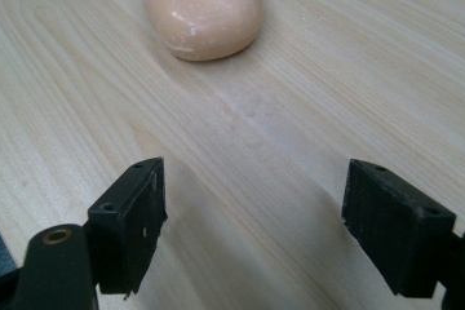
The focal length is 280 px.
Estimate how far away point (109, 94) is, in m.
0.137
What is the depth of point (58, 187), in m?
0.121
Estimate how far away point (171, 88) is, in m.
0.137
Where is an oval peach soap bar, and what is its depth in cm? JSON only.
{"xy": [207, 29], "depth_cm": 12.7}
